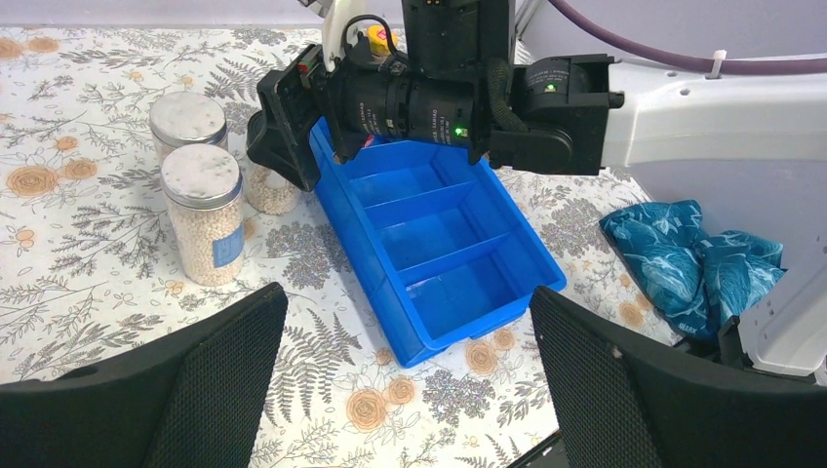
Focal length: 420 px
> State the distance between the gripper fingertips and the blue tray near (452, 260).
13.7 inches
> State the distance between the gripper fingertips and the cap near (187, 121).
11.4 inches
